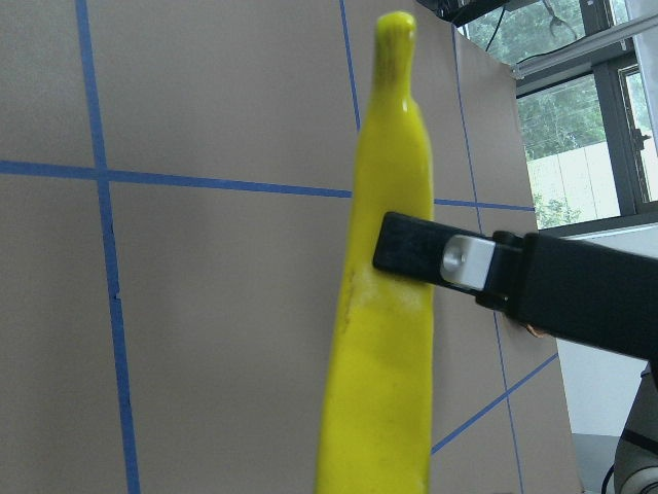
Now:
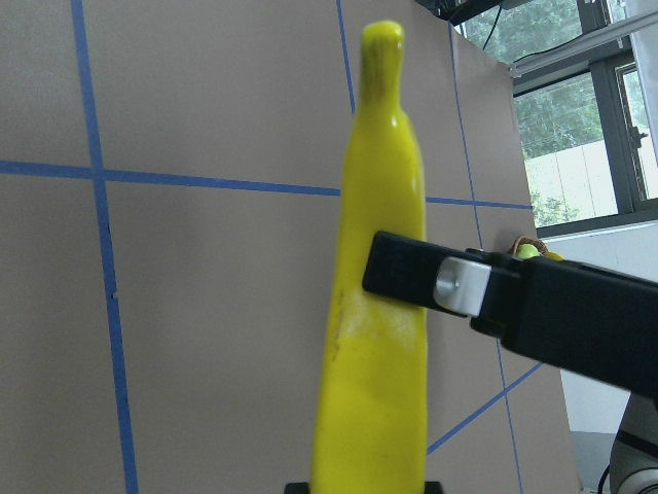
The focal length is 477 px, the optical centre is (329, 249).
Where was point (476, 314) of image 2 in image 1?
moved
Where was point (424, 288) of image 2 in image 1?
moved
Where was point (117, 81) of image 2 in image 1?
[121, 82]
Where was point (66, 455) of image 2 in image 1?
[68, 455]
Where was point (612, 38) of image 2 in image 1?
[615, 40]
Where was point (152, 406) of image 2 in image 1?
[155, 406]
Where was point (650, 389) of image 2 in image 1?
moved
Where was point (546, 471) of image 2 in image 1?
[547, 473]
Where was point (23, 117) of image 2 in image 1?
[27, 118]
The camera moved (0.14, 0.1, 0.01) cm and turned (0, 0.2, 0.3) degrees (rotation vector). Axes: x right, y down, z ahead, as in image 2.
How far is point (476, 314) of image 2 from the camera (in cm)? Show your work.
Match in image 1: it moved, so can't triangulate
Depth ≈ 15.8 cm
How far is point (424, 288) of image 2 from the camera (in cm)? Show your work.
Match in image 1: it moved, so can't triangulate
Depth ≈ 16.1 cm
